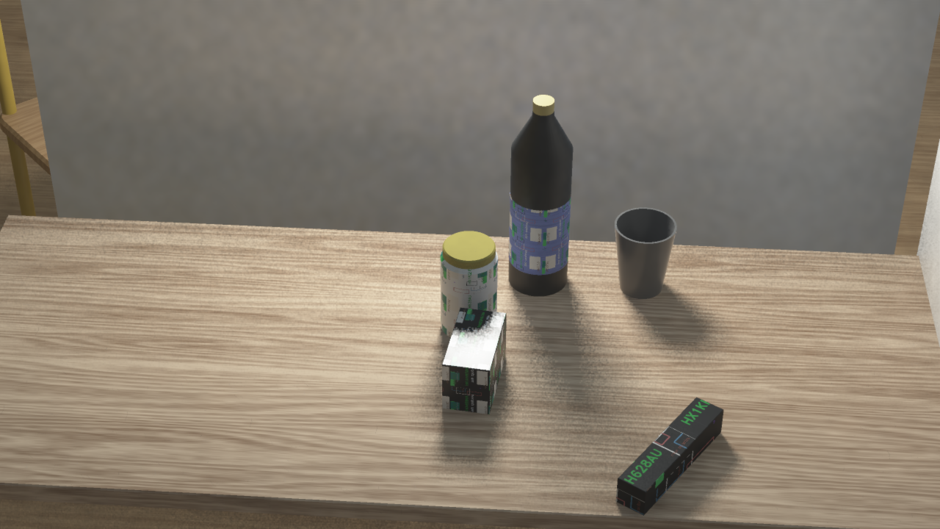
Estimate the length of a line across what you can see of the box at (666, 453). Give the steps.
Real size: about 5.5 cm
Edge pixels: (654, 441), (685, 470)
Size in pixels = sqrt((685 - 654)^2 + (470 - 441)^2) = 42 px
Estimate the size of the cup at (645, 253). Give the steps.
Real size: about 13.3 cm
Edge pixels: (645, 208), (645, 298)
Size in pixels = 298 - 208 = 90 px
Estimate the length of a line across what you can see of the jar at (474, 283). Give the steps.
Real size: about 7.8 cm
Edge pixels: (440, 283), (496, 283)
Size in pixels = 496 - 440 = 56 px
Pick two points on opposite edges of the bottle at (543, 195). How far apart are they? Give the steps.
Real size: about 8.6 cm
Edge pixels: (510, 194), (570, 196)
Size in pixels = sqrt((570 - 510)^2 + (196 - 194)^2) = 60 px
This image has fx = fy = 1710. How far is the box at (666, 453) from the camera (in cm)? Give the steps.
Distance = focal length * real size / size in pixels = 1710 * 5.5 / 42 = 223.9 cm
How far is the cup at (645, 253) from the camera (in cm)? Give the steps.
Distance = focal length * real size / size in pixels = 1710 * 13.3 / 90 = 252.7 cm
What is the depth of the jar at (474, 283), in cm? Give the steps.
Distance = focal length * real size / size in pixels = 1710 * 7.8 / 56 = 238.2 cm
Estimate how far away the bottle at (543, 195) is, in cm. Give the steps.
Distance = focal length * real size / size in pixels = 1710 * 8.6 / 60 = 245.1 cm
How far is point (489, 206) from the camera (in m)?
2.916
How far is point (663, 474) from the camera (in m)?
2.174
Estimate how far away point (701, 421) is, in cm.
225.0
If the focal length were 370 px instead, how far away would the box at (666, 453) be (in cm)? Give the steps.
Distance = focal length * real size / size in pixels = 370 * 5.5 / 42 = 48.5 cm
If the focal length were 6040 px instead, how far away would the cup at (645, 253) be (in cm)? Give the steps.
Distance = focal length * real size / size in pixels = 6040 * 13.3 / 90 = 892.6 cm
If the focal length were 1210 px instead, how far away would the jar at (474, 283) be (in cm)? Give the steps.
Distance = focal length * real size / size in pixels = 1210 * 7.8 / 56 = 168.5 cm
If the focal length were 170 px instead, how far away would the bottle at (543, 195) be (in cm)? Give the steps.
Distance = focal length * real size / size in pixels = 170 * 8.6 / 60 = 24.4 cm
